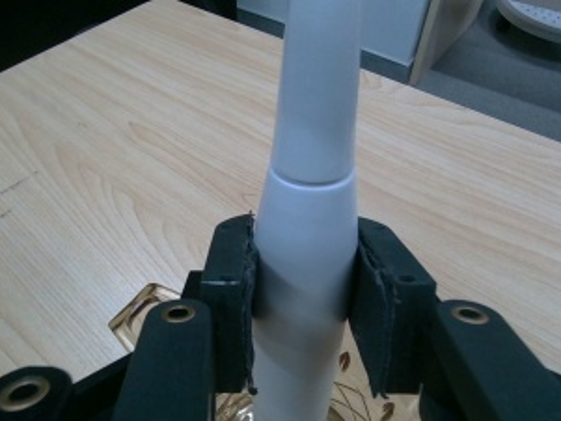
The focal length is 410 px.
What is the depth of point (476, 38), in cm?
157.0
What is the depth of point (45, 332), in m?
0.220
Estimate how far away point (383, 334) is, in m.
0.076
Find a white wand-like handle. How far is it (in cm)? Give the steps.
Position in the image: (306, 218)
Endpoints: (258, 222), (356, 224)
Span in pixels = sqrt((356 - 258)**2 + (224 - 222)**2) = 98 px
Actual span ~ 2.1 cm
Depth = focal length * actual span / span in pixels = 410 * 2.1 / 98 = 8.8 cm
